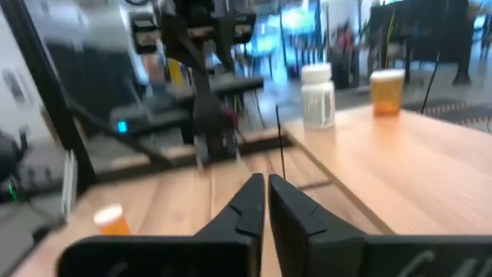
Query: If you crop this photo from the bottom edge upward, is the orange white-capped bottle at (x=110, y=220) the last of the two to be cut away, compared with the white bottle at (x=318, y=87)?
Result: no
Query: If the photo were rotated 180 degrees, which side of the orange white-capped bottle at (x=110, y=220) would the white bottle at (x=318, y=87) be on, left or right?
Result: left
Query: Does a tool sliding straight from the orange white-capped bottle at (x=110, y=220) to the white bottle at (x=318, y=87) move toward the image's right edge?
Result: yes
